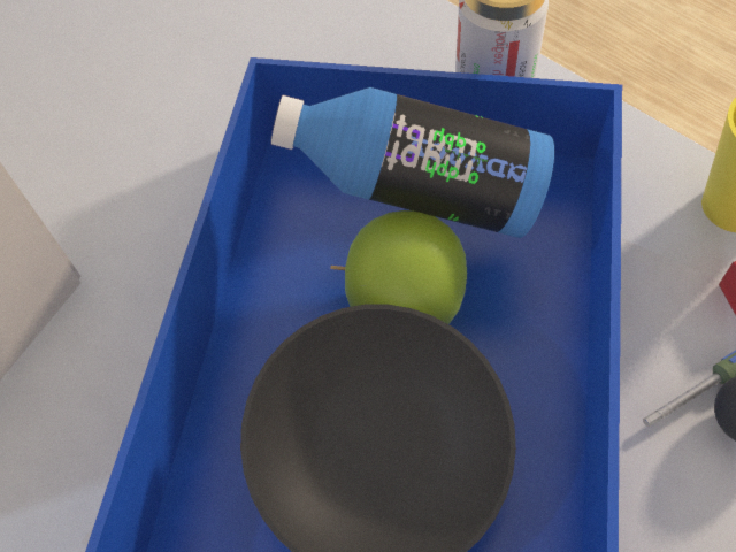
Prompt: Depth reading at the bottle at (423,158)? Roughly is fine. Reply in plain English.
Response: It's 461 millimetres away.

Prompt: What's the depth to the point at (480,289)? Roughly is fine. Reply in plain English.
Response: Close to 546 millimetres.

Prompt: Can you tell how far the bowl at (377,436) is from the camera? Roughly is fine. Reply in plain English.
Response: It's roughly 478 millimetres from the lens.

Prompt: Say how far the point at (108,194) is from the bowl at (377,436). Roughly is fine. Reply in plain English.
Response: Around 295 millimetres, point to point.

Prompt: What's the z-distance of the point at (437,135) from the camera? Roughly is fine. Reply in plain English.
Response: I'd estimate 463 millimetres.

